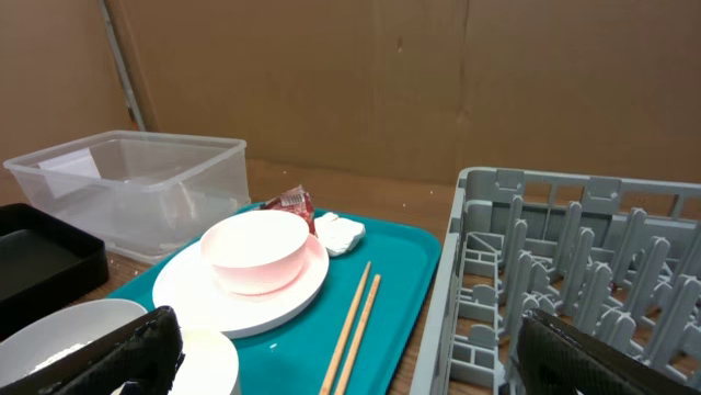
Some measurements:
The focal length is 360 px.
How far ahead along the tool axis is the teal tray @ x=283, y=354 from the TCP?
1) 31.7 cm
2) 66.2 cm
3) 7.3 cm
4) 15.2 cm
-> 4
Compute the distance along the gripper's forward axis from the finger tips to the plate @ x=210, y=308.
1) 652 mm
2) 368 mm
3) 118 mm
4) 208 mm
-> 4
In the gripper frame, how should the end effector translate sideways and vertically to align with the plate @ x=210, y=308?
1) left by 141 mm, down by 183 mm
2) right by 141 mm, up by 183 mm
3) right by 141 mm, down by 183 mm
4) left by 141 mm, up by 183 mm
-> 1
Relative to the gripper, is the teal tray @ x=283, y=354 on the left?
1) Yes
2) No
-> 1
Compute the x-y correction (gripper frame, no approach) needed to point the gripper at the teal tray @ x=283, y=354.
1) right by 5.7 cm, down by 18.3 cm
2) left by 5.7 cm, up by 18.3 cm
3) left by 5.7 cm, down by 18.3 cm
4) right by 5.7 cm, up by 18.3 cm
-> 3
